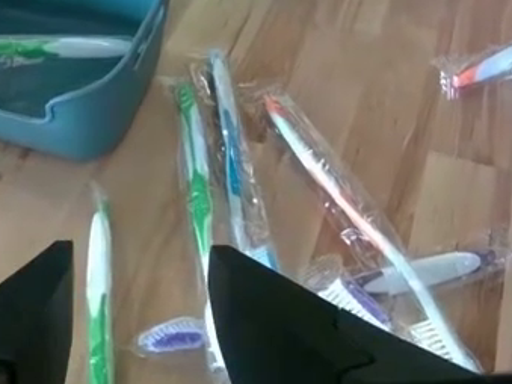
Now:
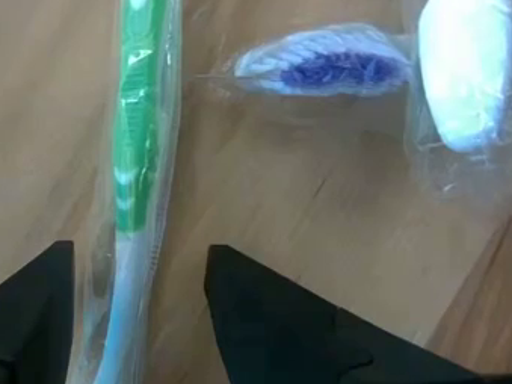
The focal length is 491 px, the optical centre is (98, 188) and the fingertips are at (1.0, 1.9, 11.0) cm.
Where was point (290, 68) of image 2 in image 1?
[157, 341]
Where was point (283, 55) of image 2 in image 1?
[153, 335]
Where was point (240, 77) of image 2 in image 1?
[140, 346]
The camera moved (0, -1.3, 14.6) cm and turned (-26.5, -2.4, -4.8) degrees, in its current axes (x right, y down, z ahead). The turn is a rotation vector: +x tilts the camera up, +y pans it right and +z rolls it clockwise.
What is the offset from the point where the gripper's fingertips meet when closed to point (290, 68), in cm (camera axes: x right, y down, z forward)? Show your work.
In image 1: (157, 341)
Lens distortion: small
Corrected for the turn = (157, 341) rotated by (26.5, 2.4, 4.8) degrees = (173, 114)
Shift in x = 173 − 290 = -117 px
Pixels from centre = 173 − 98 = 75 px
Depth = (focal length × move right − pixels from centre × move ahead) / shift = (491 × 0 − 75 × 14.6) / (-117) = (0 − 1095) / (-117) = -1095 / (-117) = 9.4 cm
Right of the camera = (x − centre x) × depth / focal length = (290 − 98) × 9.4 / 491 = 3.7 cm
Down from the camera = (y − centre y) × depth / focal length = (68 − 188) × 9.4 / 491 = -2.3 cm
Offset = (right, down, depth) − fingertips = (3.7, -2.3, 9.4) − (1.0, 1.9, 11.0) = (2.7, -4.2, -1.6) cm
Between the fingers? no
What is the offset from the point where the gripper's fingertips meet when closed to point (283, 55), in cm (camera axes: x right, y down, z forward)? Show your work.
In image 1: (153, 335)
Lens distortion: small
Corrected for the turn = (153, 335) rotated by (26.5, 2.4, 4.8) degrees = (170, 108)
Shift in x = 170 − 283 = -113 px
Pixels from centre = 170 − 98 = 72 px
Depth = (focal length × move right − pixels from centre × move ahead) / shift = (491 × 0 − 72 × 14.6) / (-113) = (0 − 1051.2) / (-113) = -1051.2 / (-113) = 9.3 cm
Right of the camera = (x − centre x) × depth / focal length = (283 − 98) × 9.3 / 491 = 3.5 cm
Down from the camera = (y − centre y) × depth / focal length = (55 − 188) × 9.3 / 491 = -2.5 cm
Offset = (right, down, depth) − fingertips = (3.5, -2.5, 9.3) − (1.0, 1.9, 11.0) = (2.5, -4.4, -1.7) cm
Between the fingers? no
